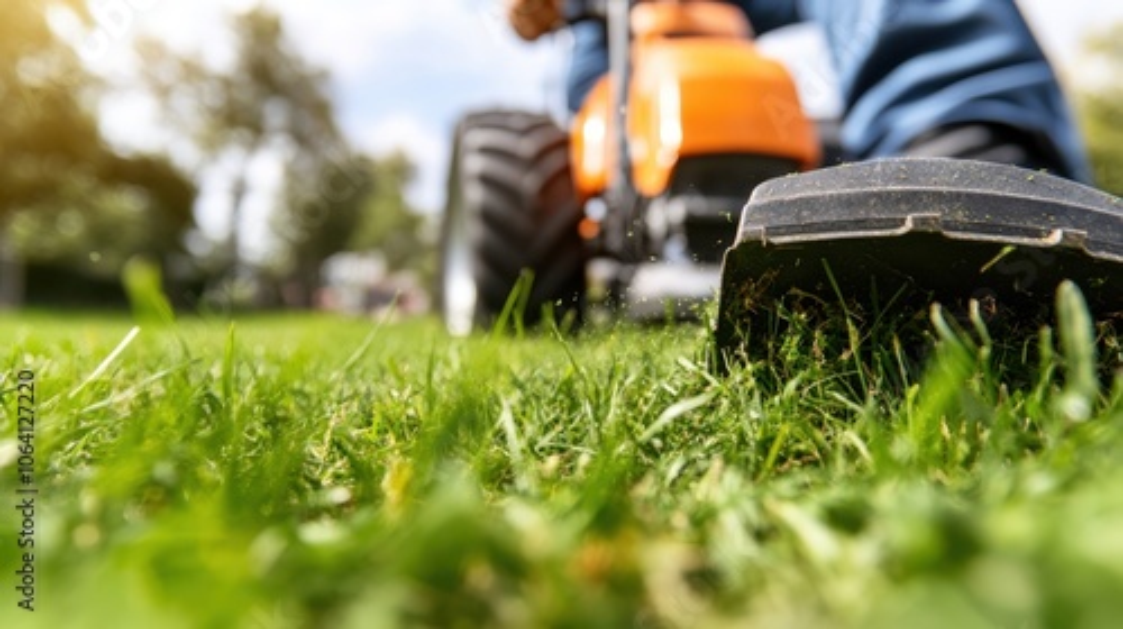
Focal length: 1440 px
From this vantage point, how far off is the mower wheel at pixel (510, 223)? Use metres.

2.936 metres

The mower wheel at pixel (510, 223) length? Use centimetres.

42.0 centimetres

